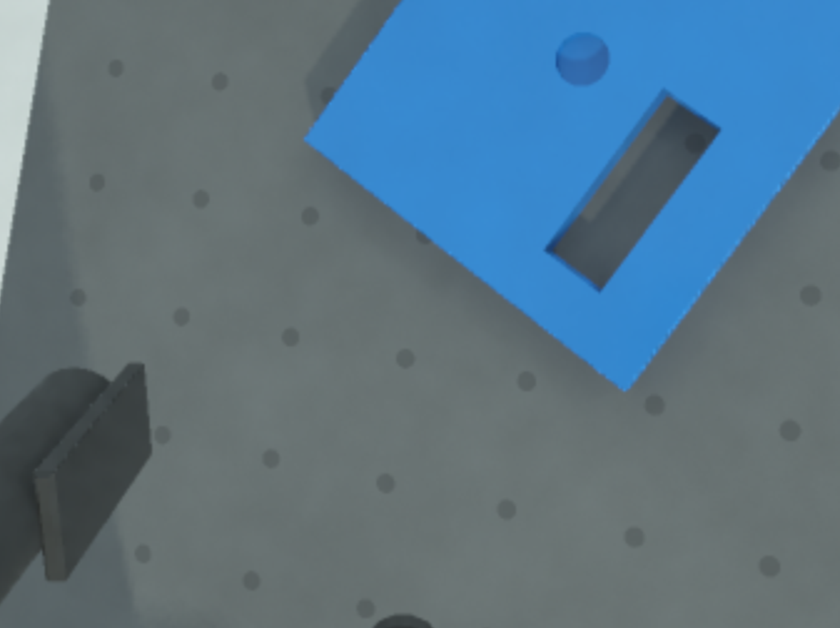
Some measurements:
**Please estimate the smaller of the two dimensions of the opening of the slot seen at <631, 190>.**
2.2 cm

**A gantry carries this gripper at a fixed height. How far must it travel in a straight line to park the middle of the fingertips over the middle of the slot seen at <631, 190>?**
4.9 cm

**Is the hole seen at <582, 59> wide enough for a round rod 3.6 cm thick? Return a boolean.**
False

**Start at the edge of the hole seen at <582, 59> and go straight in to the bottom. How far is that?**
0.6 cm

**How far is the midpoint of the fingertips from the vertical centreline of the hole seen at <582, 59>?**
9.4 cm

